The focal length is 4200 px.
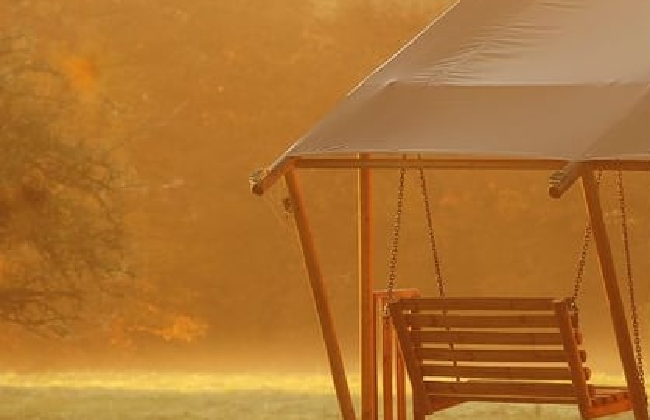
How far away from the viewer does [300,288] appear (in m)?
70.7

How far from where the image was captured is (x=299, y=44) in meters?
73.1

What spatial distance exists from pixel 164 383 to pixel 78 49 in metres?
16.3

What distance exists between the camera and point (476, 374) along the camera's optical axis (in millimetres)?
18256

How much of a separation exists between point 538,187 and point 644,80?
53174 millimetres

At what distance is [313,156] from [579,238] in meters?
52.4

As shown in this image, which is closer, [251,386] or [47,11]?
[251,386]

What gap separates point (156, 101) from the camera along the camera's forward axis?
2807 inches

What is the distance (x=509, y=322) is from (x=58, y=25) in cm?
5155

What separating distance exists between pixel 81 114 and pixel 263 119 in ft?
18.2

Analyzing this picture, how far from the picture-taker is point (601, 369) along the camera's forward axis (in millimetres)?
57705

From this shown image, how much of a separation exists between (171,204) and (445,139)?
53.2 m

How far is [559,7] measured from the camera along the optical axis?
1852 cm

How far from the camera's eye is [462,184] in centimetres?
7001

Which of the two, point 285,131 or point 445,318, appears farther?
point 285,131

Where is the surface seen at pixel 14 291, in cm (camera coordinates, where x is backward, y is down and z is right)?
(-4442, 86, -328)

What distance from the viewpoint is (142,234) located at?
69600mm

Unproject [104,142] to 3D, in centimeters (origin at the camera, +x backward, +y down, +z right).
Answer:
(-4649, -75, -243)

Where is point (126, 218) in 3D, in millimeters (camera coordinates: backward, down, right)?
(-68934, 140, -3251)

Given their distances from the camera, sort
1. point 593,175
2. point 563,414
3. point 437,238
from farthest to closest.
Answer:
point 437,238 → point 563,414 → point 593,175

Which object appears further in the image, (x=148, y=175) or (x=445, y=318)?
(x=148, y=175)

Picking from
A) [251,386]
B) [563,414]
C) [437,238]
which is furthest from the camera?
[437,238]

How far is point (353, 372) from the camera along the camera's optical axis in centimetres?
6142
